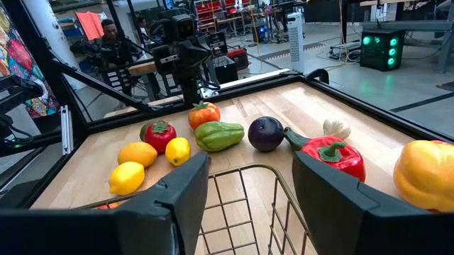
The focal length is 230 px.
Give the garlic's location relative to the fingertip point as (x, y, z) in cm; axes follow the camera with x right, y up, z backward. (18.9, 1.9, -30.4)
